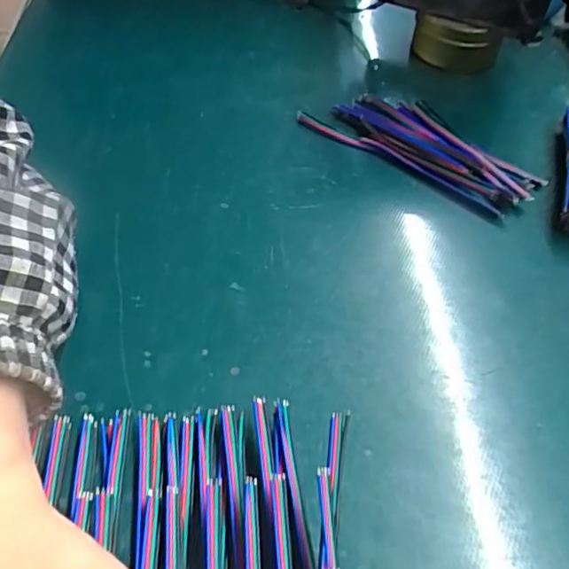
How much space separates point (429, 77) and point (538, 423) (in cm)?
26.5

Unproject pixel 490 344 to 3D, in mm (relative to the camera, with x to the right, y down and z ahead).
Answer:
(97, 28, 258)

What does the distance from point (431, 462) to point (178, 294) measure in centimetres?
13.8

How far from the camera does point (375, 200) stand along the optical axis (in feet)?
1.022

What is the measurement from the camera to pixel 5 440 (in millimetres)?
174

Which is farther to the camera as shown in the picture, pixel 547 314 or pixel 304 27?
pixel 304 27

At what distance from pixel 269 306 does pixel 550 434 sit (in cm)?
13.6

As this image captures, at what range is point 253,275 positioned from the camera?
27.9cm

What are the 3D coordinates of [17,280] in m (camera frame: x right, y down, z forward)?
(-0.100, -0.001, 0.205)

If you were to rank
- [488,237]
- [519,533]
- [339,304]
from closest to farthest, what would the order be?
[519,533]
[339,304]
[488,237]

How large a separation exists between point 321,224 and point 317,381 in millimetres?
95

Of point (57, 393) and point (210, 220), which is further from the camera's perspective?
point (210, 220)

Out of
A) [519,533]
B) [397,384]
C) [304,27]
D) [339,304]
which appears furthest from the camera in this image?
[304,27]

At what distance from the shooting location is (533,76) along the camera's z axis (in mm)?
382

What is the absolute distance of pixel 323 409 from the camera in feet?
0.772

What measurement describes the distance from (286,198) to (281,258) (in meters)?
0.044

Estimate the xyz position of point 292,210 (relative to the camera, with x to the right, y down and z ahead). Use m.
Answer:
(0.005, -0.041, 0.308)

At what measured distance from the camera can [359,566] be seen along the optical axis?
19.9cm

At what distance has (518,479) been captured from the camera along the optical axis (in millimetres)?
220

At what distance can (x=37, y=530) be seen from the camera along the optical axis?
5.91 inches

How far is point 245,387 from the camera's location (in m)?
0.240

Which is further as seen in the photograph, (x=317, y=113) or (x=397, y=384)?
(x=317, y=113)

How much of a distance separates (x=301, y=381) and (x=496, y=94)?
0.278m
